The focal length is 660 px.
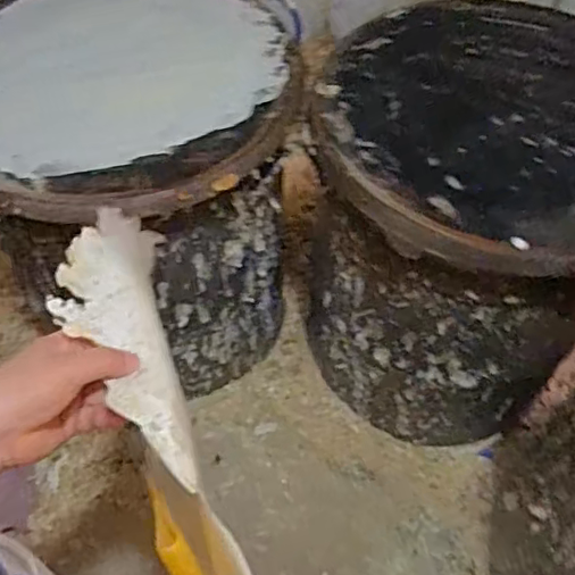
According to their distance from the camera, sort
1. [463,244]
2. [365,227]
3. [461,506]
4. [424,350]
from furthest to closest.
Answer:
[461,506]
[424,350]
[365,227]
[463,244]

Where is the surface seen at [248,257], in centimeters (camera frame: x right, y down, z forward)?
(-7.0, -5.4, 117.1)

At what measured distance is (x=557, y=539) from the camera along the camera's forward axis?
0.94 meters

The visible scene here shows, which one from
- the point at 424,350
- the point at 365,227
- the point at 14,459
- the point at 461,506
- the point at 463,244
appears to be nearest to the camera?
the point at 14,459

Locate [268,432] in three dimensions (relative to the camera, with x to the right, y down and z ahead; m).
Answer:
(-0.040, 0.310, 1.443)

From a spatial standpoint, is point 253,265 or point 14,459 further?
point 253,265

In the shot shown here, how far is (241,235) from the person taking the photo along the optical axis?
1.10 m

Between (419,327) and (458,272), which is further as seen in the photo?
(419,327)

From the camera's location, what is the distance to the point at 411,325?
3.485 feet

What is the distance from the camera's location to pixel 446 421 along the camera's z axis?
131.6 cm

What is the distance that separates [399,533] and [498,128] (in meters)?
0.83

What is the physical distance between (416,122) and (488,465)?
0.76 metres

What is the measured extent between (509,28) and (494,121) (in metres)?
0.20

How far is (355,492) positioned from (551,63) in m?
0.90

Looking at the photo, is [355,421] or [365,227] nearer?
[365,227]

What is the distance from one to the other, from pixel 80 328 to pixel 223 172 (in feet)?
1.59

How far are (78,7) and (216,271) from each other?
21.06 inches

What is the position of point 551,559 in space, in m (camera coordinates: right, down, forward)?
(0.372, 0.382, 0.951)

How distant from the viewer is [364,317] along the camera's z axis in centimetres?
113.2

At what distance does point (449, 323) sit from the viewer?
3.326 ft

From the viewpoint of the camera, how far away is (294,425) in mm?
1443

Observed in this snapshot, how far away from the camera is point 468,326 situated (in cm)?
100.9

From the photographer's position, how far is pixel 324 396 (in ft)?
4.79
